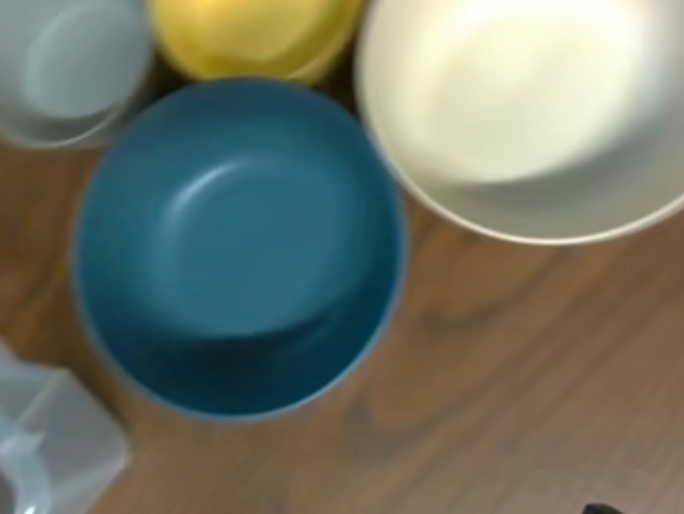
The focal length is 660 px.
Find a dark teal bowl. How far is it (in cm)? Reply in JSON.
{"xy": [241, 245], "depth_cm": 38.3}
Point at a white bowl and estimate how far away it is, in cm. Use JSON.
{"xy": [569, 71], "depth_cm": 34.1}
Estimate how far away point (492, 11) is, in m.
0.350
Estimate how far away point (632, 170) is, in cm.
33.1
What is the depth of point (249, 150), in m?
0.372
